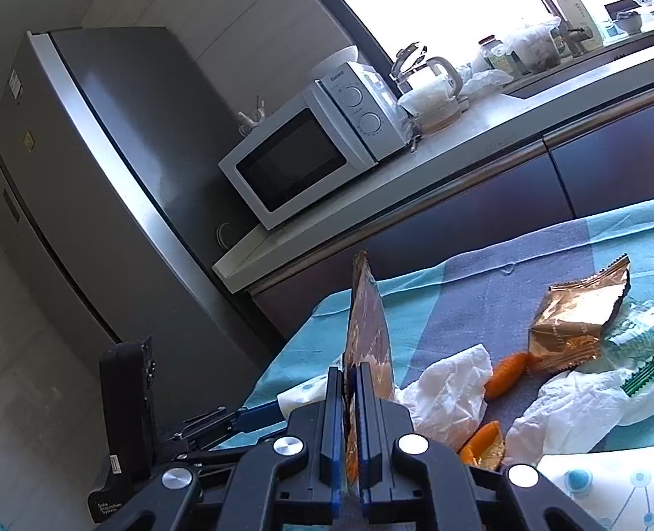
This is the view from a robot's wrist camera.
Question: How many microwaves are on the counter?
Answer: There is one microwave on the counter.

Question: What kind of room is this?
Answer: A kitchen

Question: In this picture, how far from the camera is the point at (x=194, y=157) in centimetres? Reply in plain English.
Answer: In this image, the depth of the point at (x=194, y=157) is roughly 97.4 centimeters.

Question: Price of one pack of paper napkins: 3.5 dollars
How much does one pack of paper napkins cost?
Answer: One pack of paper napkins costs 3.5 dollars.

Question: I need to know if the steel refrigerator at (x=70, y=168) is closer than 30 centimeters to the camera.
Answer: nope

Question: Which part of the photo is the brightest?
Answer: The window at the top of the photo is the brightest part.

Question: Which is closer: the point at (x=230, y=496), the point at (x=375, y=227)? Reply in plain English.
Answer: Weighing the point at (x=230, y=496) against the point at (x=375, y=227) for camera distance, the nearer is the point at (x=230, y=496).

